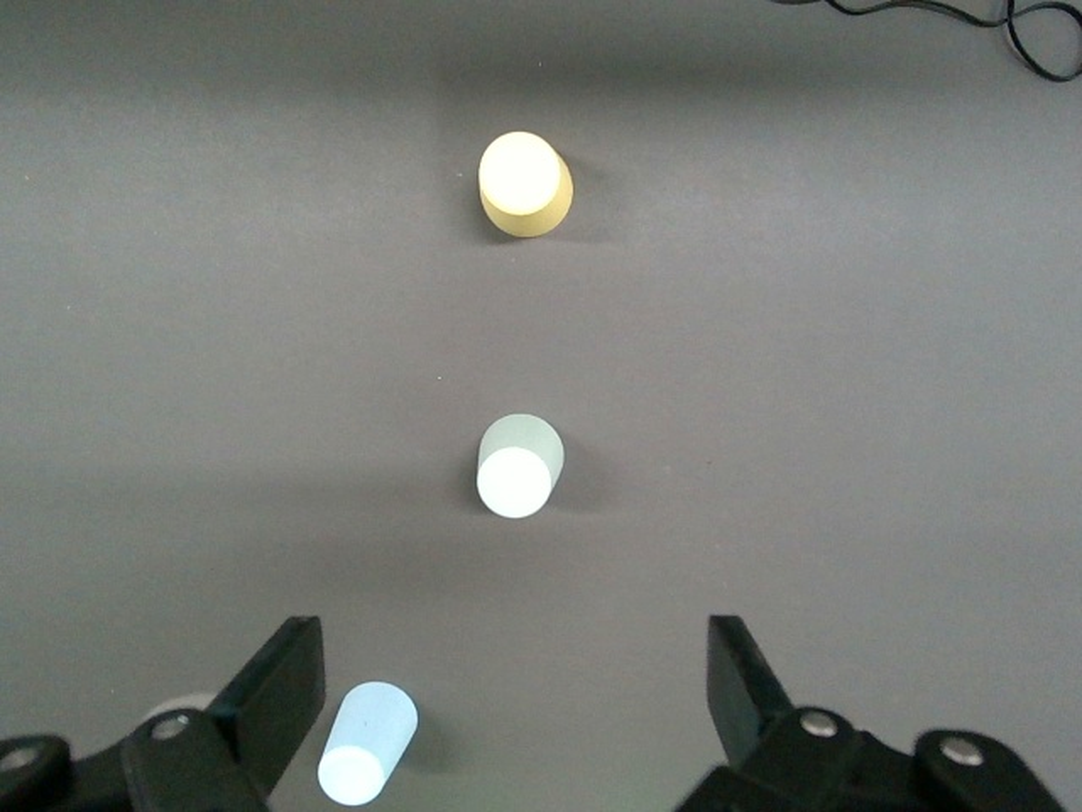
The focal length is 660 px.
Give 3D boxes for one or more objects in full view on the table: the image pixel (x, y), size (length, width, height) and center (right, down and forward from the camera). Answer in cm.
yellow cylinder: [526, 190], [6.7, 6.3, 8.5], [-1.0, -16.5, 50.0] cm
light blue cylinder: [521, 457], [6.5, 6.5, 8.7], [-1.3, 4.4, 53.6] cm

